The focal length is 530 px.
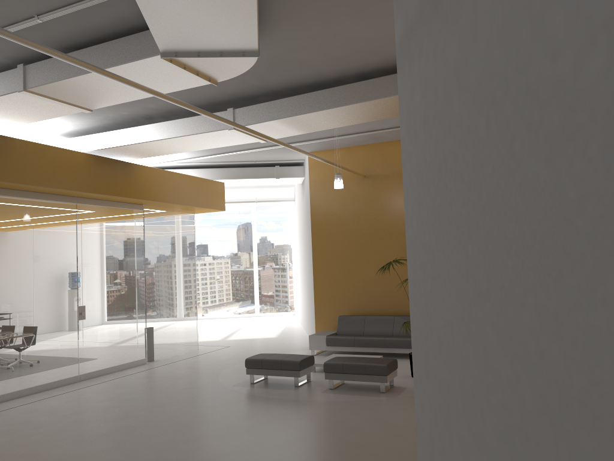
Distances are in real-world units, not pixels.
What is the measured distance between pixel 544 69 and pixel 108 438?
5.97 meters

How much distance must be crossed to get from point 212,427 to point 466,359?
4.24 m

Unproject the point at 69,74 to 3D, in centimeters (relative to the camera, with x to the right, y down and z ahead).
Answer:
(-269, -176, 601)

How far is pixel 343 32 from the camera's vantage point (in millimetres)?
6017

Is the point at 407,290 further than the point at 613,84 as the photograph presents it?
Yes

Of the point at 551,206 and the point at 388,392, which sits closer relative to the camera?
the point at 551,206

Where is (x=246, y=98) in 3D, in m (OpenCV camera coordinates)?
(-0.93, -2.05, 8.23)

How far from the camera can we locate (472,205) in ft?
9.45

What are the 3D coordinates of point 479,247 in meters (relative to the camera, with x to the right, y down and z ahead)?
(0.91, 0.09, 2.82)

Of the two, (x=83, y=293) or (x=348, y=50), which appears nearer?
(x=348, y=50)

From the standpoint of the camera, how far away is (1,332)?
8.17 m

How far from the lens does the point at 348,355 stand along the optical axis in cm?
1011

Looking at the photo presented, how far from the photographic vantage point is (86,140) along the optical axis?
943 centimetres

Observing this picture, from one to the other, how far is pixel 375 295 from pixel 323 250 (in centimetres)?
159

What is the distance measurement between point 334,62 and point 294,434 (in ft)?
15.1

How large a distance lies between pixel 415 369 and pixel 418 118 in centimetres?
189

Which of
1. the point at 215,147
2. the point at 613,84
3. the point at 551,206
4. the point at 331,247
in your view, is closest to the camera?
the point at 613,84

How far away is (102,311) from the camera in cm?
999

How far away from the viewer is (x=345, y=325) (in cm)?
1140

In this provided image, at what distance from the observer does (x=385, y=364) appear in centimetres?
773

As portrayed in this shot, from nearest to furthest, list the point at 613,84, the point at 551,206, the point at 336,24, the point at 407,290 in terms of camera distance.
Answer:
the point at 613,84 < the point at 551,206 < the point at 336,24 < the point at 407,290

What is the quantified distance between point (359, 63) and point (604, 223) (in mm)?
5641

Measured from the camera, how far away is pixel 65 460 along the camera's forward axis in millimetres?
5445
